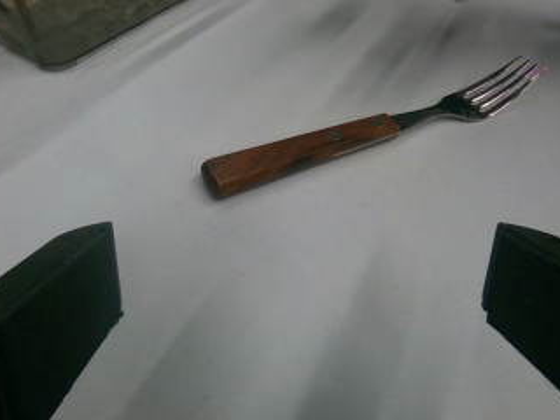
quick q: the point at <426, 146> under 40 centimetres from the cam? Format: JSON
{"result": true}

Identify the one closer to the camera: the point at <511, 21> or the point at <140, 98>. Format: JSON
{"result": "point at <140, 98>"}

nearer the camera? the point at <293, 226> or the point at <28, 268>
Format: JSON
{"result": "point at <28, 268>"}

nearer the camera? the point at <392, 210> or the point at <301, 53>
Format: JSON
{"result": "point at <392, 210>"}

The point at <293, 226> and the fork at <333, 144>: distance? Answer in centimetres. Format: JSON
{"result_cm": 4.5}

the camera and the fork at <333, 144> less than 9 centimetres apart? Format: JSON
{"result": false}

